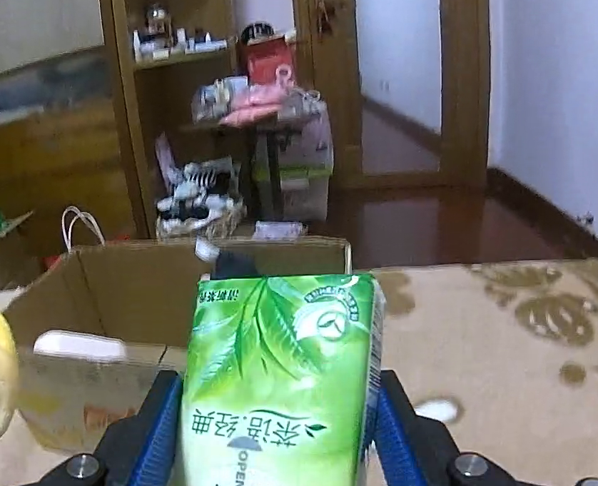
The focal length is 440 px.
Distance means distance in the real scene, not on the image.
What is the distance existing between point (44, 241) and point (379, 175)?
1.522 meters

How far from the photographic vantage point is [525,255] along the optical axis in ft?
4.949

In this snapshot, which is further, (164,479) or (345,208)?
(345,208)

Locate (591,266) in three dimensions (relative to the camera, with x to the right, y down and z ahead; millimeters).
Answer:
(396, 26, 499)

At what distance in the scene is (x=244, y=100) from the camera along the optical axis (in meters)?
1.204

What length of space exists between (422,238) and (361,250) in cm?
27.4

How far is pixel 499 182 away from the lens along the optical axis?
80.41 inches

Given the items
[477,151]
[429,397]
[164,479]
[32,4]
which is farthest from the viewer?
[477,151]

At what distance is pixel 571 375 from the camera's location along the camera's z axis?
0.304 m

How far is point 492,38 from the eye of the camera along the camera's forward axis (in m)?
1.823

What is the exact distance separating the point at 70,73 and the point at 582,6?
1.815m

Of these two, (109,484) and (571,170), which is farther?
(571,170)

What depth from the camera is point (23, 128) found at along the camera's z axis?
1.333m

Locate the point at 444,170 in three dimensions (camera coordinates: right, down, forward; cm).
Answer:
(72.8, -36.7, 209.8)

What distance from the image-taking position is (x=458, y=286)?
17.77 inches

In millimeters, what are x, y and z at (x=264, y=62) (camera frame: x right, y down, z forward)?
(-131, -722, 1653)

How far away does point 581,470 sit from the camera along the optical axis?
0.225 m

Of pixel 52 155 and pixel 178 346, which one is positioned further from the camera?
pixel 52 155

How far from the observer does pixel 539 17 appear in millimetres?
1460

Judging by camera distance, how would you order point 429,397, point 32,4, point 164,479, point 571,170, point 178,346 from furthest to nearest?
1. point 571,170
2. point 32,4
3. point 178,346
4. point 429,397
5. point 164,479

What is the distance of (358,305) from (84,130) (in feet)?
4.953

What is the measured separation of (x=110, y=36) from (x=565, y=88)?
162.0 cm

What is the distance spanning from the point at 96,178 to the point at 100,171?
0.028m
